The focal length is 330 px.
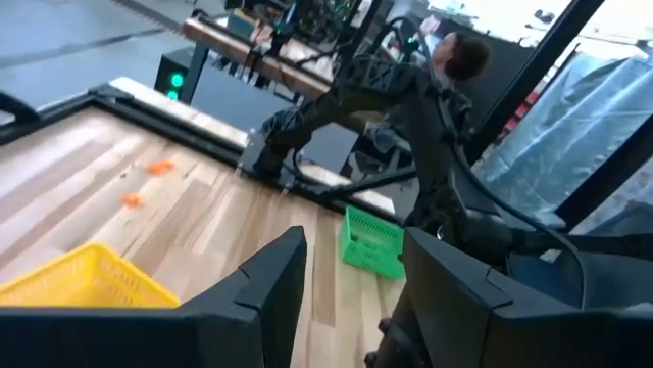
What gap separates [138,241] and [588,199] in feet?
7.72

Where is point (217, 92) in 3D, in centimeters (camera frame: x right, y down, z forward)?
(-54.2, -46.0, 161.4)

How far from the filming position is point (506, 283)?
0.07m

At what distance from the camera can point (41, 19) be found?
8.824ft

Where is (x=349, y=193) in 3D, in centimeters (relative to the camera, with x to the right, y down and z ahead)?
(4.7, 1.6, 74.0)

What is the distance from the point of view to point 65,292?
345mm

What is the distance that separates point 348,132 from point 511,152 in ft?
5.51

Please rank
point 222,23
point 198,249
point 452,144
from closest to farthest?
1. point 452,144
2. point 198,249
3. point 222,23

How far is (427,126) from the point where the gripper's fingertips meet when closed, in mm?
273

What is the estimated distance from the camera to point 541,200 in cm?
222.7

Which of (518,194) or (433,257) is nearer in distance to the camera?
(433,257)

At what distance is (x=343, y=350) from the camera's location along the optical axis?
0.47 metres

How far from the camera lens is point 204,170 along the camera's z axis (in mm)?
655

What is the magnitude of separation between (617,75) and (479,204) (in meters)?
2.55

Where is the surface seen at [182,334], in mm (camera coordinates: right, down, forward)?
(-15, 16, 34)

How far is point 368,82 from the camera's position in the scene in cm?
43.2

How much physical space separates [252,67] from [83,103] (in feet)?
3.52

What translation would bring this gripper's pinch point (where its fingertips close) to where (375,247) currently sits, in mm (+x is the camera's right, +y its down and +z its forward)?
(91, 111, 598)

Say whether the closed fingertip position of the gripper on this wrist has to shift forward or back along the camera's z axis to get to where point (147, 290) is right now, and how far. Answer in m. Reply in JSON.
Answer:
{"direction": "forward", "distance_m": 0.245}

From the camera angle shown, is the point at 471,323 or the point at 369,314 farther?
the point at 369,314

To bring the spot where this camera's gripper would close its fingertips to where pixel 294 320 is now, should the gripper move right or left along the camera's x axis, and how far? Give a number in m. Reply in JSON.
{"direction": "left", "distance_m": 0.019}

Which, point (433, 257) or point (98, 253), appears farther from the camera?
point (98, 253)

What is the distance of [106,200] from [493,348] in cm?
55.4

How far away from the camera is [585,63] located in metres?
2.34

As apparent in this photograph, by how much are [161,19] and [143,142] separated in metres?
4.34

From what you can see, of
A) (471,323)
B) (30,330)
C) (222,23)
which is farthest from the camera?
(222,23)

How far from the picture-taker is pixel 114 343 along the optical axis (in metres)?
0.04
